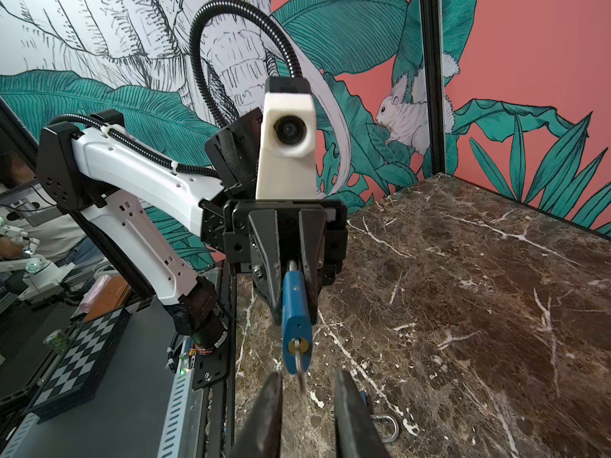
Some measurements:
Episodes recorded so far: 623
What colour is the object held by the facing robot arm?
The object it holds is blue.
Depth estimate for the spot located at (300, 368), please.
~12.5 cm
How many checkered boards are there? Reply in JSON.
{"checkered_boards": 1}
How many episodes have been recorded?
623 episodes
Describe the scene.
A white and black robot arm holds a small object above a brown marbled table. Behind it is a wall mural with large leaves and animals, and a checkered board lies off to the left. Dark gripper fingers reach in from the bottom edge.
